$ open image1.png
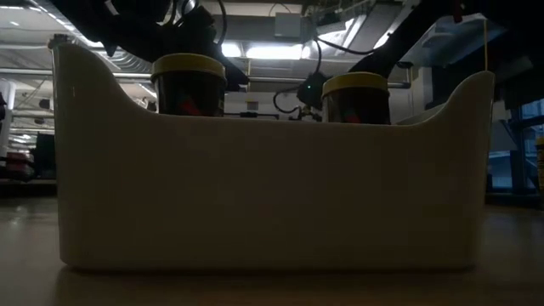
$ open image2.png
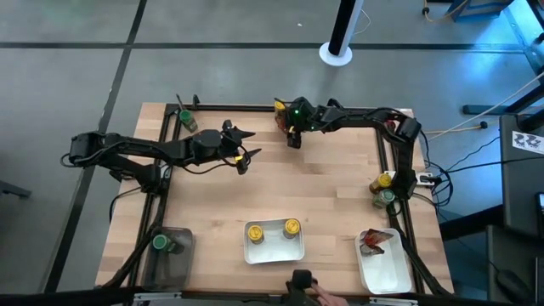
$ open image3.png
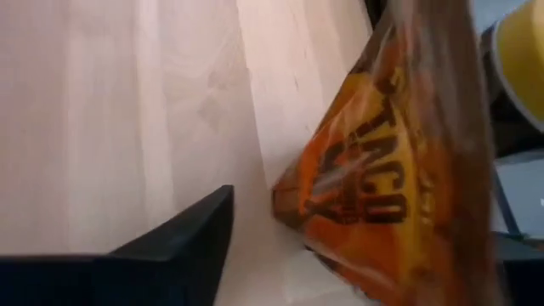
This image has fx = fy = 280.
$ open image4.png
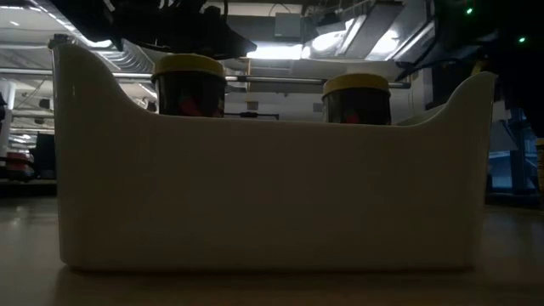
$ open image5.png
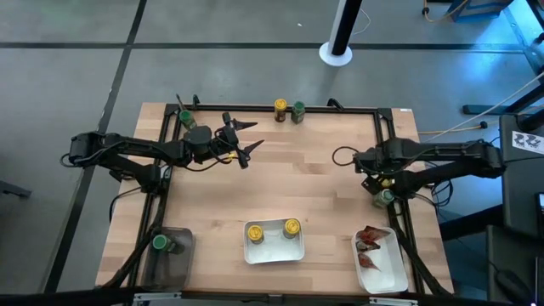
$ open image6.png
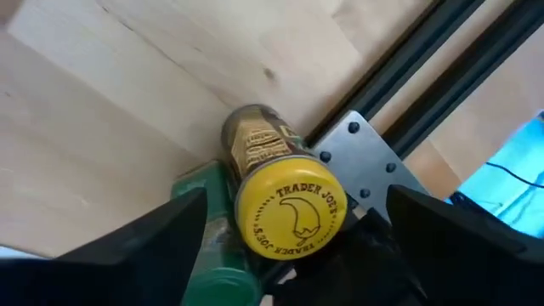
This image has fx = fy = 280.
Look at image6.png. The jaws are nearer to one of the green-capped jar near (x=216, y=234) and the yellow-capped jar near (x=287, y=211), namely the yellow-capped jar.
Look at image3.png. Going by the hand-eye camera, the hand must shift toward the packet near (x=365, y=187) up.
